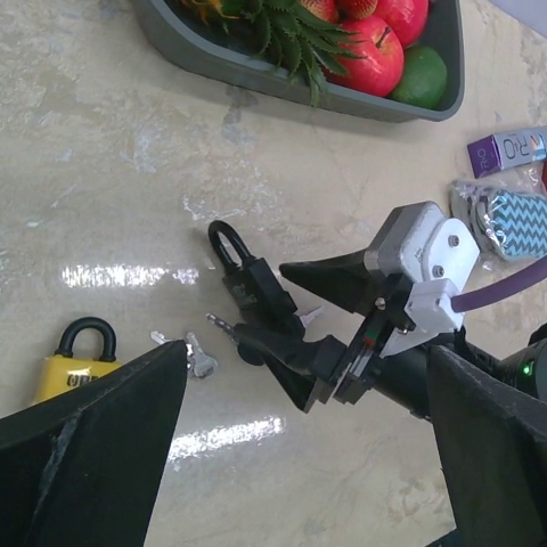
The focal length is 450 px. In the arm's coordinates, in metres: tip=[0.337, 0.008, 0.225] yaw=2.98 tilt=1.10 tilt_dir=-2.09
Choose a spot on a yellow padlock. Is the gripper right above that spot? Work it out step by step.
Yellow padlock: at (66, 373)
Spot straight below the gripper: (143, 345)
Gap right in the picture ≈ -0.050 m
Gap up in the picture ≈ -0.016 m
Picture right, in the arm's axes = (cos(yaw), sin(yaw)) = (cos(2.98), sin(2.98)) = (-0.987, 0.161)
Picture up, in the arm's axes = (-sin(yaw), cos(yaw)) = (-0.161, -0.987)
Move = gap right · picture right + gap up · picture up = -0.050 · (-0.987, 0.161) + (-0.016) · (-0.161, -0.987) = (0.052, 0.008) m
Target = tip + move = (0.337, 0.008) + (0.052, 0.008) = (0.389, 0.016) m
Length of the move = √(0.052² + 0.008²) = 0.053 m
Lined up (within 0.02 m)? 0.053 ≥ 0.02, so no
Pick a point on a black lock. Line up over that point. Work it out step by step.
Black lock: at (267, 307)
Spot straight below the gripper: (143, 345)
Gap right in the picture ≈ 0.073 m
Gap up in the picture ≈ 0.029 m
Picture right, in the arm's axes = (cos(yaw), sin(yaw)) = (cos(2.98), sin(2.98)) = (-0.987, 0.161)
Picture up, in the arm's axes = (-sin(yaw), cos(yaw)) = (-0.161, -0.987)
Move = gap right · picture right + gap up · picture up = 0.073 · (-0.987, 0.161) + 0.029 · (-0.161, -0.987) = (-0.077, -0.017) m
Target = tip + move = (0.337, 0.008) + (-0.077, -0.017) = (0.260, -0.009) m
Length of the move = √((-0.077)² + (-0.017)²) = 0.079 m
Lined up before the move (within 0.02 m)? 0.079 ≥ 0.02, so no
